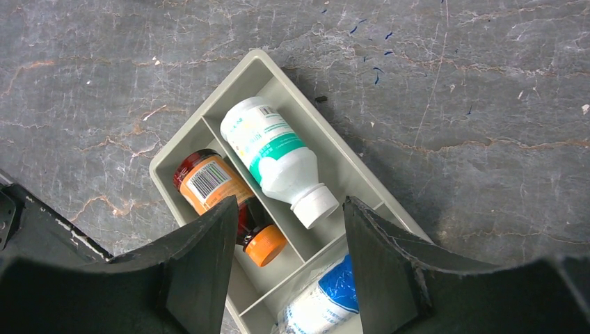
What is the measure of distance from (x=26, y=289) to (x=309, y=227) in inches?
6.98

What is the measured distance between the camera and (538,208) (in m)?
0.182

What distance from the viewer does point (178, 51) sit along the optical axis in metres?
0.304

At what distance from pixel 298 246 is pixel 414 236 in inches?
4.79

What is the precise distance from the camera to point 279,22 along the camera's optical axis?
261 mm

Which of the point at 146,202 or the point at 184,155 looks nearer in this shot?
the point at 184,155

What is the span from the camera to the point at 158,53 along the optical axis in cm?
31.4

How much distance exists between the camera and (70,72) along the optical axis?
14.63 inches

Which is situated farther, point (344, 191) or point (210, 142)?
point (210, 142)

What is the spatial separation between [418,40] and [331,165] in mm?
109

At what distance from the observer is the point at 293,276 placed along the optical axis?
0.209 m

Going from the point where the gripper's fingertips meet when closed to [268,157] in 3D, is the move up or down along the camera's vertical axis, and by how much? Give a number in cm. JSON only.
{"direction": "up", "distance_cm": 2.4}

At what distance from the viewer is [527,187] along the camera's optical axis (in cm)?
18.4

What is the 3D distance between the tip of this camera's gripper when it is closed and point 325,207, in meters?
0.052

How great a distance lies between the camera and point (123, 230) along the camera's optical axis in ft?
1.035

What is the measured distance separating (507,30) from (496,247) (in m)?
0.140

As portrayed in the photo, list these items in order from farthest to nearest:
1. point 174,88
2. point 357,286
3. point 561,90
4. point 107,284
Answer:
1. point 174,88
2. point 561,90
3. point 357,286
4. point 107,284

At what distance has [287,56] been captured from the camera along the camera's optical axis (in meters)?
0.255

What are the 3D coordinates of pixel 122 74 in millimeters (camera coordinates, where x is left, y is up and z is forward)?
(191, 105, 334)

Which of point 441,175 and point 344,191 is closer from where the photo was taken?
point 441,175

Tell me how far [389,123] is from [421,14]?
82mm

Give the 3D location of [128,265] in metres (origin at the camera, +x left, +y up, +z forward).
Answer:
(0.036, -0.021, 0.065)

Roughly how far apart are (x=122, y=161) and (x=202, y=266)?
28.2cm

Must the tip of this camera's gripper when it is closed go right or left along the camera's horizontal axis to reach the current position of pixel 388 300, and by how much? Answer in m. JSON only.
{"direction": "right", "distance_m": 0.028}

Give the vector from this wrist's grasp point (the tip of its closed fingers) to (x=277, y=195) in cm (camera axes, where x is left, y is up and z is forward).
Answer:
(1.0, -0.3, 6.0)

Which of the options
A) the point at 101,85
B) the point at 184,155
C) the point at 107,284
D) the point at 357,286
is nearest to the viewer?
the point at 107,284

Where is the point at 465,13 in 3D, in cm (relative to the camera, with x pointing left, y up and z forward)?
(-11.8, 10.6, 20.5)
